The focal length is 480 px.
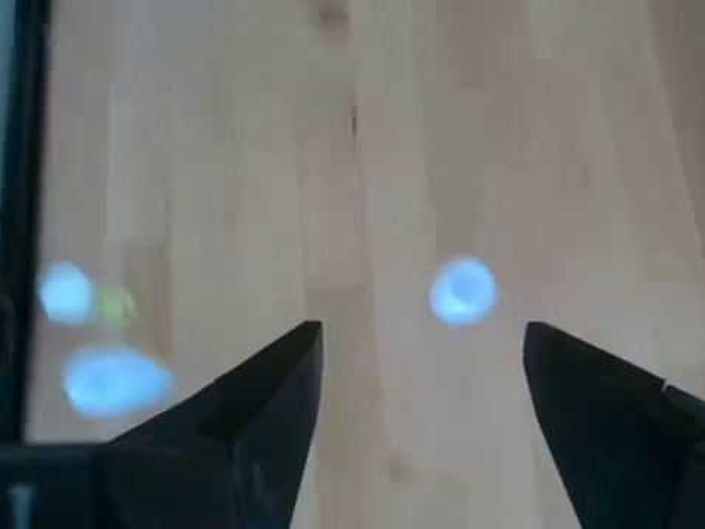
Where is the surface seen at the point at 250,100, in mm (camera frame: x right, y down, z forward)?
(-77, -125, 362)

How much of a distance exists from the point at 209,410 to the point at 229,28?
38.0cm

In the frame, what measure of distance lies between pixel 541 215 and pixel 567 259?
36mm

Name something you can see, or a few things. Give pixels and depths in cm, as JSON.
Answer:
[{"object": "blurred round bottle", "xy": [463, 288], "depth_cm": 25.9}]

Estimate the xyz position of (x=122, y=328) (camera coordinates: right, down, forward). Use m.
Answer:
(-0.159, 0.044, 0.338)

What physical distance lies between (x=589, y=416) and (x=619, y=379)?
10 mm

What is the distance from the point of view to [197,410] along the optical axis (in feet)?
0.217

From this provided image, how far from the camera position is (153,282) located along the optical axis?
0.342 meters

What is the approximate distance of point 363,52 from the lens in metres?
0.362

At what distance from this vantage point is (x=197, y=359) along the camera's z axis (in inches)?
12.94

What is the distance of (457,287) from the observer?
0.260 metres

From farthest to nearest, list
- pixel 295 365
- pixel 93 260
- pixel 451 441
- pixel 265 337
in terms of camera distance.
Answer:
pixel 93 260
pixel 265 337
pixel 451 441
pixel 295 365

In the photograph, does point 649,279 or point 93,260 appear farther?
point 93,260

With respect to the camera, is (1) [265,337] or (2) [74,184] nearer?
(1) [265,337]

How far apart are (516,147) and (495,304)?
0.386 ft

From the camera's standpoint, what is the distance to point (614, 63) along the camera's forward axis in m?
0.343

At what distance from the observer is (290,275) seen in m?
0.334

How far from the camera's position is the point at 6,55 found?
1.263ft
